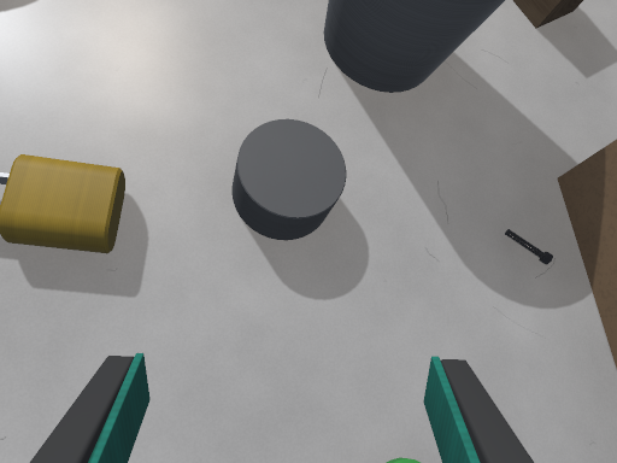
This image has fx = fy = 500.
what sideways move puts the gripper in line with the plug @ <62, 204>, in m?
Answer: Roughly 0.072 metres to the left.
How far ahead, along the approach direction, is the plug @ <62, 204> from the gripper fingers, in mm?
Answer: It's 53 millimetres.
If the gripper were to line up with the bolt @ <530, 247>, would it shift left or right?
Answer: Pretty sure it's right.
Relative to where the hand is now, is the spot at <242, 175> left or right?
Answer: left
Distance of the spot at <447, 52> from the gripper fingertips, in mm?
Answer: approx 148 millimetres
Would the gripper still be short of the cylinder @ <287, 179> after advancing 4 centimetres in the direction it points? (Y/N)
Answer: Y.
